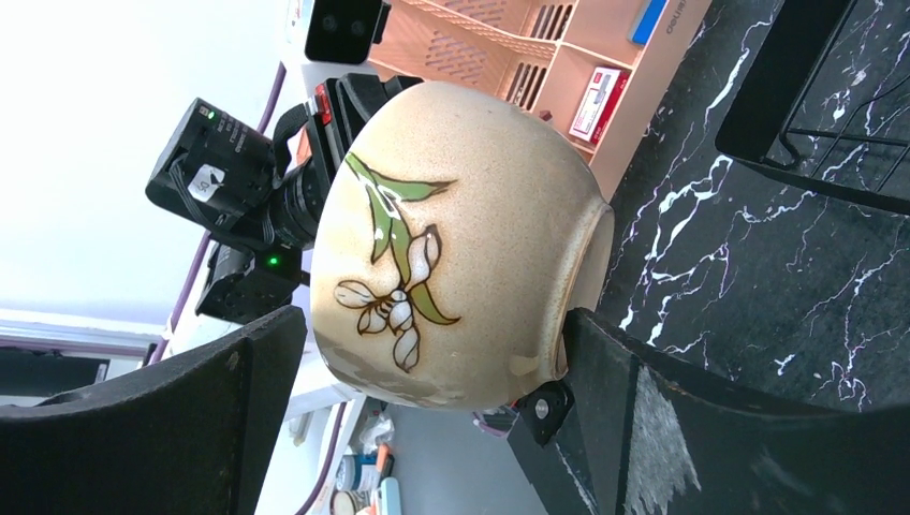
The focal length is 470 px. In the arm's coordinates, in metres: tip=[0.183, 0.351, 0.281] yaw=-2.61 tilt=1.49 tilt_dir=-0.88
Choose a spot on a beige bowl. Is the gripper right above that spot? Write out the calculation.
Beige bowl: at (466, 235)
Spot straight below the gripper: (867, 397)
Offset right in the image ≈ 0.040 m, after correcting for the viewing angle (in raw pixels, the point is left of the landing spot)
Offset up in the image ≈ 0.004 m
Image right, in the arm's axes = (cos(yaw), sin(yaw)) = (cos(-2.61), sin(-2.61)) = (-0.862, -0.507)
Image up, in the arm's axes = (-sin(yaw), cos(yaw)) = (0.507, -0.862)
Move = offset right × image right + offset up × image up = 0.040 × (-0.862, -0.507) + 0.004 × (0.507, -0.862) = (-0.032, -0.024) m
Goal = tip + move = (0.183, 0.351) + (-0.032, -0.024) = (0.151, 0.327) m
Length of the move = √((-0.032)² + (-0.024)²) = 0.040 m
Lined up (within 0.02 m)? 0.040 ≥ 0.02, so no
